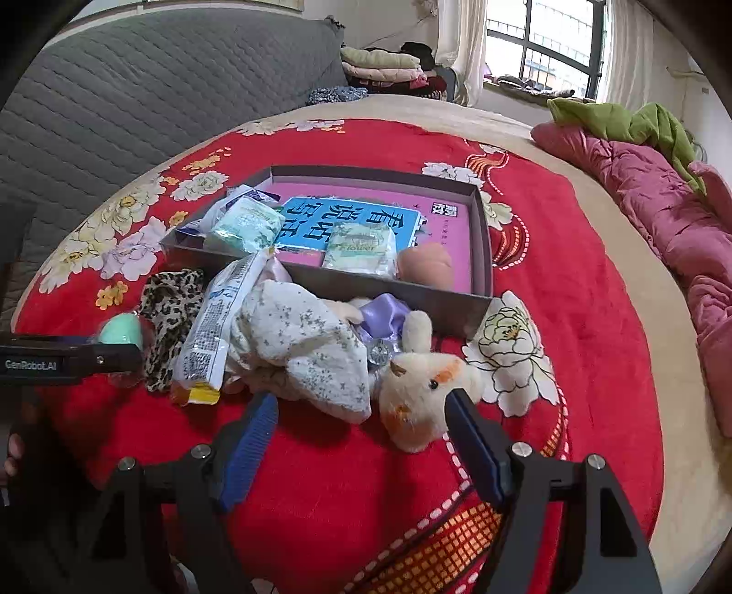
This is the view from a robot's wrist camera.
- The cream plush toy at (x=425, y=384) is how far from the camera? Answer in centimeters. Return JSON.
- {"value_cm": 13.3}
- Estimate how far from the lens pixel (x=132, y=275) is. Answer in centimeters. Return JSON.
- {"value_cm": 22.3}
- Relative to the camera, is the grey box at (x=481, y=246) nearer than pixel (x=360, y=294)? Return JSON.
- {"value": false}
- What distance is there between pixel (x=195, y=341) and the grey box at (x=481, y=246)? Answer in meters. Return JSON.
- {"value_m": 0.231}
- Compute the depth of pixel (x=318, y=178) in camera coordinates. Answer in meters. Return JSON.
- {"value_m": 0.360}
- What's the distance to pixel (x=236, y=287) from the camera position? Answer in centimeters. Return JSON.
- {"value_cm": 15.5}
